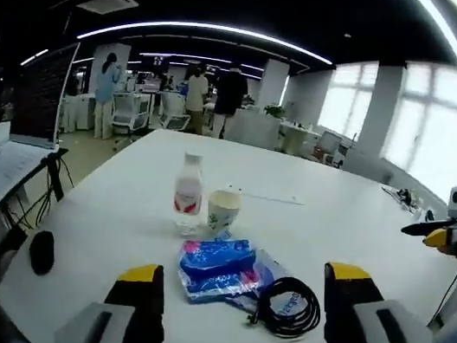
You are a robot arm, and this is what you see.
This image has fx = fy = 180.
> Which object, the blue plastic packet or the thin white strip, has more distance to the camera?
the thin white strip
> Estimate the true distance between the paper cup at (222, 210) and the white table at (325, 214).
40.9 cm
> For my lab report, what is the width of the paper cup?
6.2 cm
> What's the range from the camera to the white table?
59.4 cm
